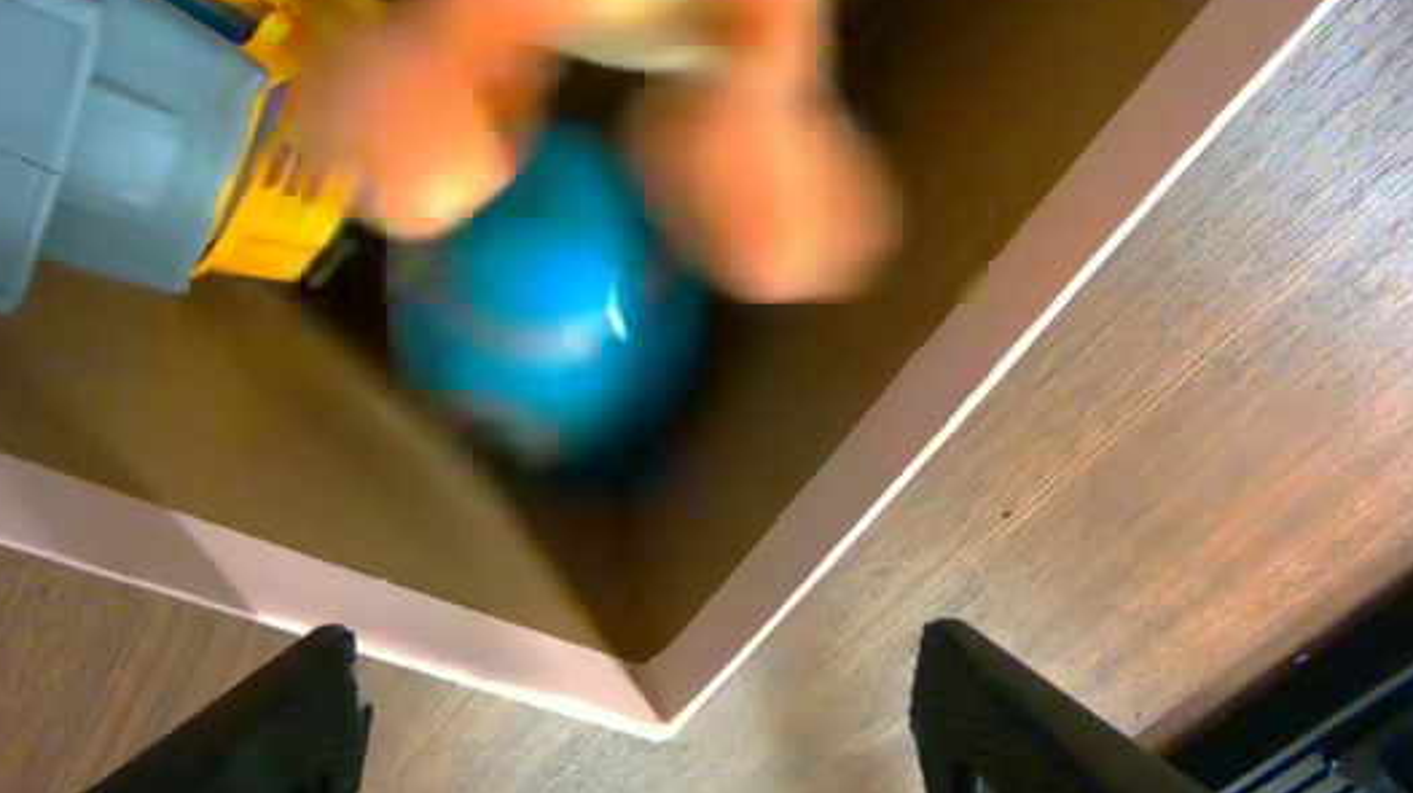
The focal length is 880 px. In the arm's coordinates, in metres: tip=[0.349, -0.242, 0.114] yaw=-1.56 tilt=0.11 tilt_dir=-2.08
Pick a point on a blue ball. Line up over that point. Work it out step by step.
Blue ball: pixel (552, 329)
Spot straight below the gripper: (609, 360)
Gap right in the image ~ -0.010 m
Gap up in the image ~ 0.007 m
Image right, in the arm's axes = (cos(yaw), sin(yaw)) = (cos(-1.56), sin(-1.56)) = (0.011, -1.000)
Image up, in the arm's axes = (-sin(yaw), cos(yaw)) = (1.000, 0.011)
Move = gap right * image right + gap up * image up = -0.010 * (0.011, -1.000) + 0.007 * (1.000, 0.011) = (0.007, 0.010) m
Goal = tip + move = (0.349, -0.242) + (0.007, 0.010) = (0.356, -0.232) m
Distance to move = sqrt(0.007**2 + 0.010**2) = 0.012 m
Lined up already (within 0.02 m)? 0.012 < 0.02, so yes
